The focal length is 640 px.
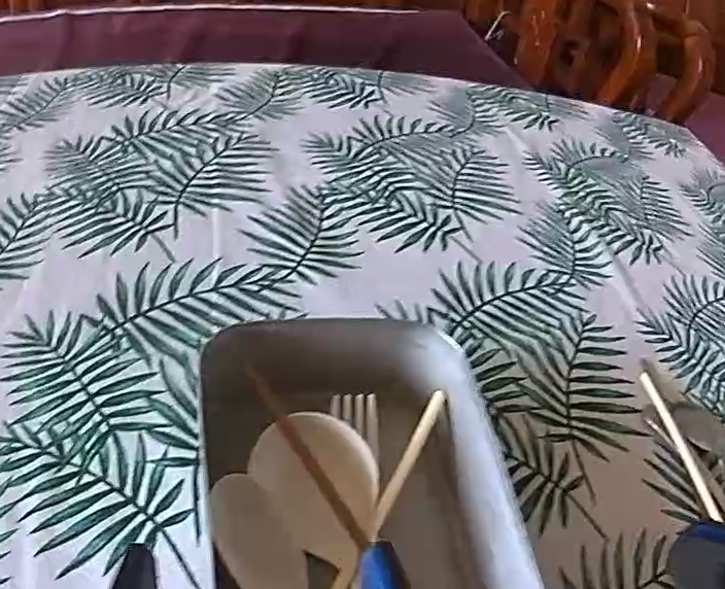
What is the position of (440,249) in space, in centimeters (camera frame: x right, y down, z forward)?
(5.4, -3.2, 44.1)

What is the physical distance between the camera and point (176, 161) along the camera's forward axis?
1.523 ft

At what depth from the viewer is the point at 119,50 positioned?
0.879 m

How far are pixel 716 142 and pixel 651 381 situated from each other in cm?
90.4

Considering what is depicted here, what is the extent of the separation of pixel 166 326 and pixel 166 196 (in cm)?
12.8

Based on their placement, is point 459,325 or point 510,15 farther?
point 510,15

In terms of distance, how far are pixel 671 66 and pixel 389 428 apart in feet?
2.936

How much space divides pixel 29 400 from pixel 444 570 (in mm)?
221

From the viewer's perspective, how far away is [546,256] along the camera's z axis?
0.465m

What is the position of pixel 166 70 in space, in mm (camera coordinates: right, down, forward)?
(-186, -230, 587)

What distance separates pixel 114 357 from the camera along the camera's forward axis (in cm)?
31.4

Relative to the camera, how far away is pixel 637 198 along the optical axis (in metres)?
0.583

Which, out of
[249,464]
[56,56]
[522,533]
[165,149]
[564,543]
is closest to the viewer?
[522,533]

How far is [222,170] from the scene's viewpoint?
46.5cm

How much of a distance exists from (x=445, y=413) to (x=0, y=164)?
383 millimetres

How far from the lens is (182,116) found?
0.519m

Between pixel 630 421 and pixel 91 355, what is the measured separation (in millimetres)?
316

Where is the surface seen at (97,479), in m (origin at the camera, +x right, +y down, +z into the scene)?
(-0.121, 0.083, 0.263)

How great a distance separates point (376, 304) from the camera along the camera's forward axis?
387 mm

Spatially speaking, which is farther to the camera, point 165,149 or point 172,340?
point 165,149

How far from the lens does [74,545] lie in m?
0.237

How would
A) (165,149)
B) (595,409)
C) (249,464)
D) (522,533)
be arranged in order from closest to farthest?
(522,533)
(249,464)
(595,409)
(165,149)

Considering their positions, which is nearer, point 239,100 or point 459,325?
point 459,325
